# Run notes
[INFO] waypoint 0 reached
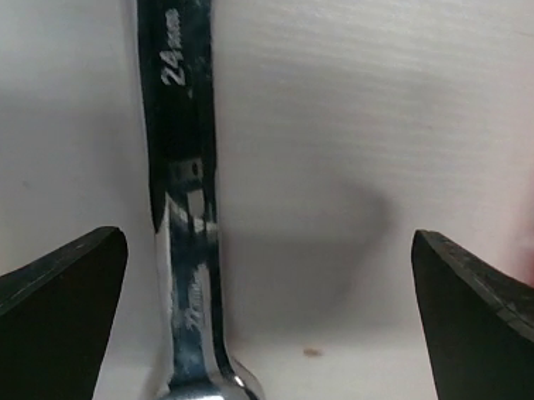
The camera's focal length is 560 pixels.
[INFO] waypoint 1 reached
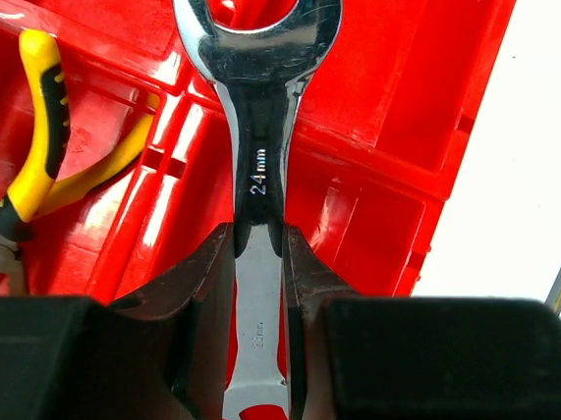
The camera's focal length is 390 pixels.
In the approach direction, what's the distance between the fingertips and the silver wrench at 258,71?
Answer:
1.3 cm.
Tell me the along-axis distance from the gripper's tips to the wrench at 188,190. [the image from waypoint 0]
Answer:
0.9 cm.
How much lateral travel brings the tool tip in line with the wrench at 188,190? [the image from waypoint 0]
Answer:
Left: 2.0 cm.
